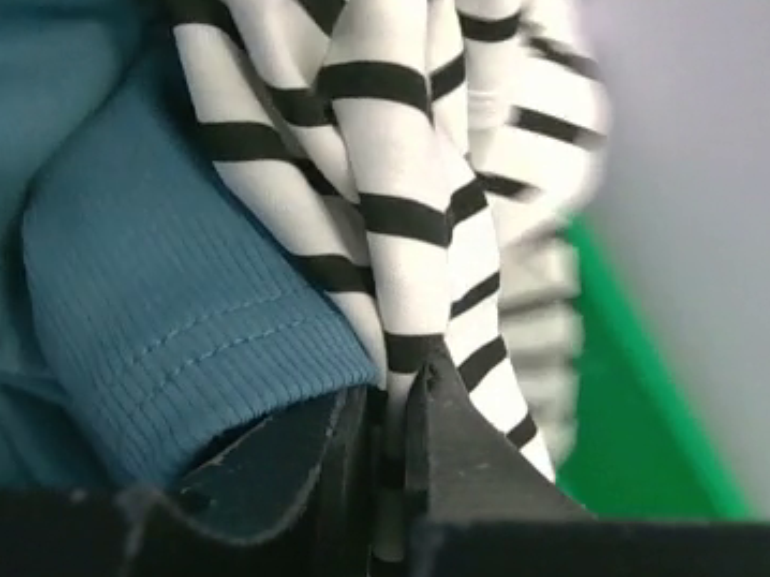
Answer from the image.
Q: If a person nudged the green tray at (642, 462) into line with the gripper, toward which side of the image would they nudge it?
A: Left
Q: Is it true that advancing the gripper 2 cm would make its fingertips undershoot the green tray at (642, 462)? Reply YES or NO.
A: YES
